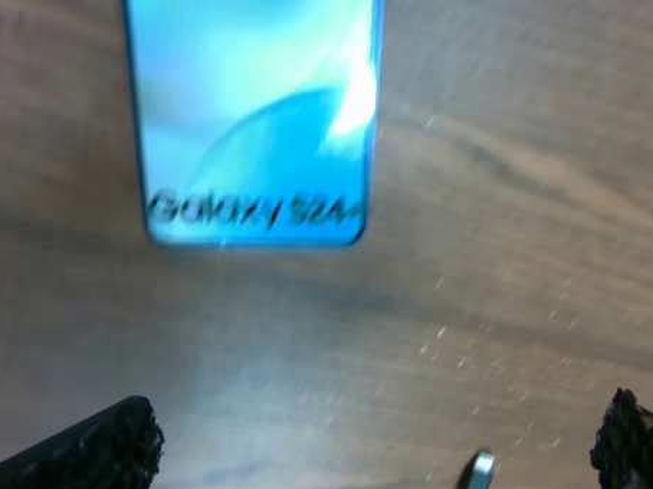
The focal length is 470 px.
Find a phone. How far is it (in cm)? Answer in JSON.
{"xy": [258, 69], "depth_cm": 14.7}
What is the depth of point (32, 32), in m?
0.14
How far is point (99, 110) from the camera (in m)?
0.15
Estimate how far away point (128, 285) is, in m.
0.17
